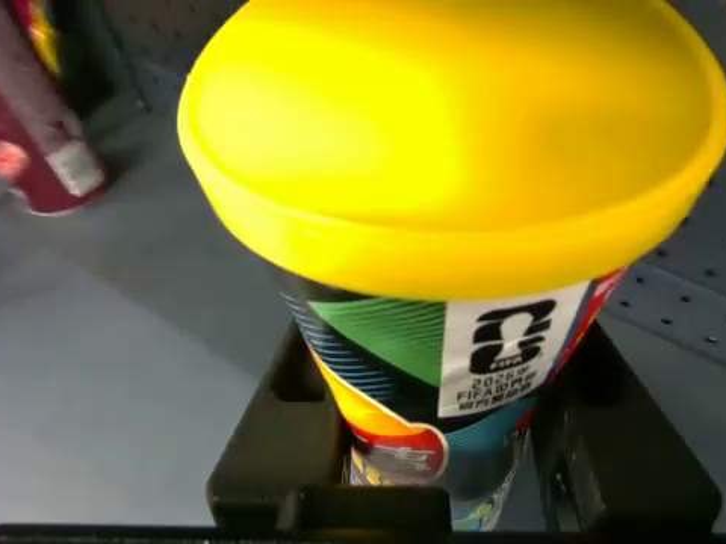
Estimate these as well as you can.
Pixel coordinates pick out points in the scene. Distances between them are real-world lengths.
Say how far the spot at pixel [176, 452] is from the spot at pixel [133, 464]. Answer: 20 millimetres
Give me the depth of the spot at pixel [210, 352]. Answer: 292 millimetres
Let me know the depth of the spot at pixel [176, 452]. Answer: 256 millimetres
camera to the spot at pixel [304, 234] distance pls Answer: 45 millimetres
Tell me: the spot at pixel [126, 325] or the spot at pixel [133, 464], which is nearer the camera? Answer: The spot at pixel [133, 464]
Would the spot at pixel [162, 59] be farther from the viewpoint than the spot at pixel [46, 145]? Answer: Yes
